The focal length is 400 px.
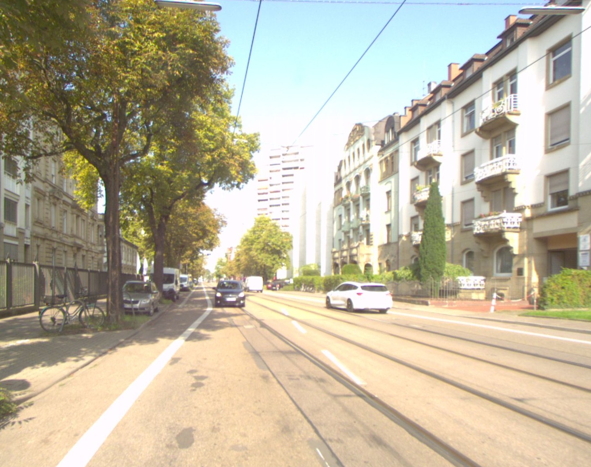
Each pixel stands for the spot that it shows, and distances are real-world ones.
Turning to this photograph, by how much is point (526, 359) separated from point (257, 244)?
68.7 metres

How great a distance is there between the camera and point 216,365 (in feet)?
23.6

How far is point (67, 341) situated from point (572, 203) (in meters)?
24.9

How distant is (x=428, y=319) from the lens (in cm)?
1726

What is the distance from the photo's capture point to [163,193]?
69.8 ft

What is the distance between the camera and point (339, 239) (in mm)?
58806

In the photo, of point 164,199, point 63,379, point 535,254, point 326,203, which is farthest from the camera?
point 326,203

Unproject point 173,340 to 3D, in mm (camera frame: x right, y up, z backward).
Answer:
(-3383, -2902, -10291)

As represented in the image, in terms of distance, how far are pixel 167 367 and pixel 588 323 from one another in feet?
48.8

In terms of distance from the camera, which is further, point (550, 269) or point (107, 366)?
point (550, 269)

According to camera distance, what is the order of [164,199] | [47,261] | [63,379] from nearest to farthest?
[63,379] < [164,199] < [47,261]

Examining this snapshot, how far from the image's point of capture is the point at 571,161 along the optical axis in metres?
23.9

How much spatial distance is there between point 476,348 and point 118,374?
811cm

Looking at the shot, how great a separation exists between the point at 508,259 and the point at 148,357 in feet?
84.3

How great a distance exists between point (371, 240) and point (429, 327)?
32917 millimetres

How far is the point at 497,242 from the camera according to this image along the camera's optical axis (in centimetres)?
2798

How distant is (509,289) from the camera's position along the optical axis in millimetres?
26589

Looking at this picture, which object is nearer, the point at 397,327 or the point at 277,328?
the point at 277,328

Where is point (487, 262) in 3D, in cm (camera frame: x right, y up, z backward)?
(1232, -209, -2871)

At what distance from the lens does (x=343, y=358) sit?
8.09 meters

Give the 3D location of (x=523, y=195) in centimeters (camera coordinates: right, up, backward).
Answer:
(1300, 201, -2627)

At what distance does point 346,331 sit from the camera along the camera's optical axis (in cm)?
1234

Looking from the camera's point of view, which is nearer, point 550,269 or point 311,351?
point 311,351
